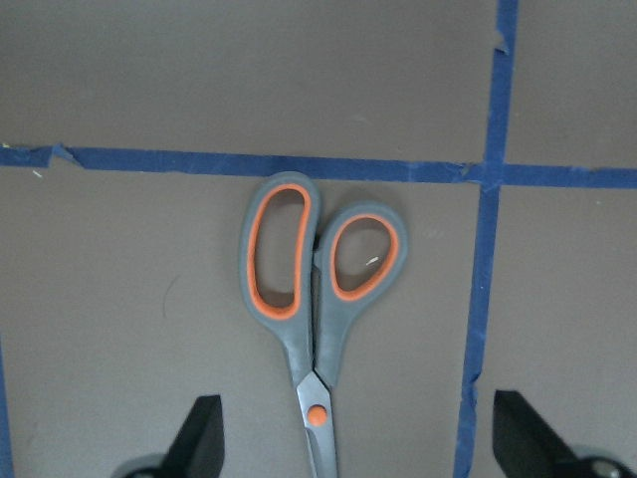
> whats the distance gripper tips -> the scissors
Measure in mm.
~71 millimeters
